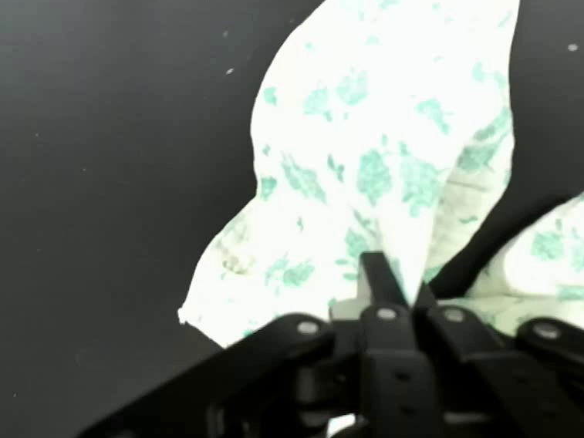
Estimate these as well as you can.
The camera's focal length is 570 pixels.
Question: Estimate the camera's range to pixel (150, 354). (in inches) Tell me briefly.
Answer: Pixel (150, 354) is at a depth of 10.0 inches.

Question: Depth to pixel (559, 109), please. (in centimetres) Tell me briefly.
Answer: Pixel (559, 109) has a depth from the camera of 20.7 centimetres.

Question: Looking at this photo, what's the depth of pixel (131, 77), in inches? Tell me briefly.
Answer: From the viewpoint of this photo, pixel (131, 77) is 8.4 inches away.

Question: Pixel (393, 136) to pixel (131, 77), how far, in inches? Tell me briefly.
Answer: From pixel (393, 136) to pixel (131, 77) it is 4.2 inches.

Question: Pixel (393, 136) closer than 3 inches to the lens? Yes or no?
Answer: no

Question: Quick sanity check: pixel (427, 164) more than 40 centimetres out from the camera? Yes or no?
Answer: no

